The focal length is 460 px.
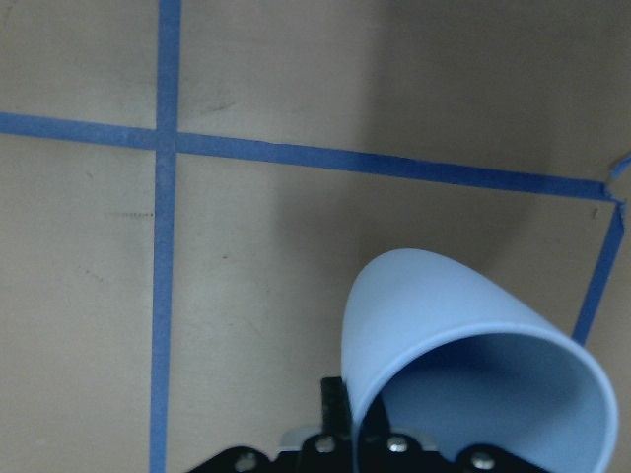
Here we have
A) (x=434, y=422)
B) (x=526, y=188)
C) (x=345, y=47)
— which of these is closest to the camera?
(x=434, y=422)

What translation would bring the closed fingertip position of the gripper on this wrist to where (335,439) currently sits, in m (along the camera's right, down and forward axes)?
(-0.008, -0.004, -0.040)

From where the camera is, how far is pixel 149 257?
24.1cm

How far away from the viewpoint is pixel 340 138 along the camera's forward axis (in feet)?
0.739

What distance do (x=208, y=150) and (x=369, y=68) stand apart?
8.7cm

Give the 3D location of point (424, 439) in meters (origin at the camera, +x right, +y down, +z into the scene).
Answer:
(0.028, 0.054, 0.121)

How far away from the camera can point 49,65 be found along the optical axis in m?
0.209

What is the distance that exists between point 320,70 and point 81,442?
0.847ft

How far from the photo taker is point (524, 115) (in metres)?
0.225

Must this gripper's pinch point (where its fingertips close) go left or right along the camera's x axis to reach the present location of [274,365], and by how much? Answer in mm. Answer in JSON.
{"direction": "left", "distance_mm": 38}

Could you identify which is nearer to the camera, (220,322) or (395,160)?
(395,160)

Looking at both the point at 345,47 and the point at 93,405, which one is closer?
the point at 345,47

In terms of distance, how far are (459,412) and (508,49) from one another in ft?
0.546

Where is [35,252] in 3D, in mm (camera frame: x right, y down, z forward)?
(-148, 9, 237)

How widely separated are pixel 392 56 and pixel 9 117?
0.184 meters

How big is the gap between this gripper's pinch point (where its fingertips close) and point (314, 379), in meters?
0.113

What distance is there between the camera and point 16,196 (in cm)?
22.8

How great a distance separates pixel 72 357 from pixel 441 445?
224mm

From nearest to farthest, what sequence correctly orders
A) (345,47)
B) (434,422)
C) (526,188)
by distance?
(434,422) < (345,47) < (526,188)

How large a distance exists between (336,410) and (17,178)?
0.642 ft

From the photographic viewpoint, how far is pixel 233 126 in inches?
8.72

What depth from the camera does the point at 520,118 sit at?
226 mm

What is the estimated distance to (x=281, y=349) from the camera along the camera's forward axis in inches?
10.30

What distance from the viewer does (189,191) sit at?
231 mm

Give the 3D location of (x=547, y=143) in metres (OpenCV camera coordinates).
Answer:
(0.115, -0.047, 0.230)

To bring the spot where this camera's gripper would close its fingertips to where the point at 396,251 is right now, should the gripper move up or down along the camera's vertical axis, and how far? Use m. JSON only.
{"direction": "up", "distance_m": 0.050}
